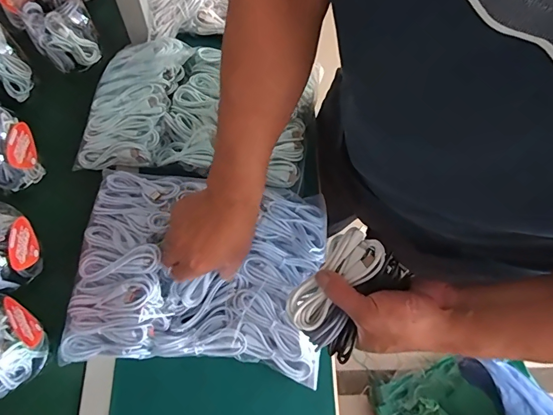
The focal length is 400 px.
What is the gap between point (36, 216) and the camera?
0.640 meters

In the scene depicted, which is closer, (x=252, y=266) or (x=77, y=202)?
(x=252, y=266)

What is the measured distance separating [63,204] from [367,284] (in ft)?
1.760

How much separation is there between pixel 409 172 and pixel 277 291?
0.883ft

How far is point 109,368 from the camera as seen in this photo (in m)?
0.530

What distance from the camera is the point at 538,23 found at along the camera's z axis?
0.185m

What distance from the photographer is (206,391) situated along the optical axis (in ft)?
1.817

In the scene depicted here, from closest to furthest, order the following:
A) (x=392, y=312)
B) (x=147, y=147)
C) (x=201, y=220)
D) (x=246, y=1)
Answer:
(x=246, y=1)
(x=392, y=312)
(x=201, y=220)
(x=147, y=147)

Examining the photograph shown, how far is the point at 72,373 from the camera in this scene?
53.8 centimetres

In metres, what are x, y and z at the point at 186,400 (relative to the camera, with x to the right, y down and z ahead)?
(-0.123, 0.261, 0.545)

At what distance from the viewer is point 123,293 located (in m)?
0.507

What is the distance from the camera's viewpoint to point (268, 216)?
0.562 meters

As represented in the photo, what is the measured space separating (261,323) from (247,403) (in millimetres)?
119

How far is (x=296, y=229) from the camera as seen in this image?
58.1cm

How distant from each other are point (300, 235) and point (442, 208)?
260 millimetres

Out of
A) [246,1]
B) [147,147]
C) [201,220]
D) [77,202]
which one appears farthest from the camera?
[77,202]

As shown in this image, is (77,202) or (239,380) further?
(77,202)

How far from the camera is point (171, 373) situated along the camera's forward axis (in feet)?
1.812

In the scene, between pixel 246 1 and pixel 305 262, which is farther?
pixel 305 262

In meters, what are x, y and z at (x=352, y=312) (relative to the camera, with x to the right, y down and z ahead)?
(0.072, 0.099, 0.387)

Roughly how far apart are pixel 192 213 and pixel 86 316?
21.2 cm

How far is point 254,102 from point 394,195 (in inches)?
6.54

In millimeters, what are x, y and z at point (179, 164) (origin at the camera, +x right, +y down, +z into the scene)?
(-154, -68, 622)
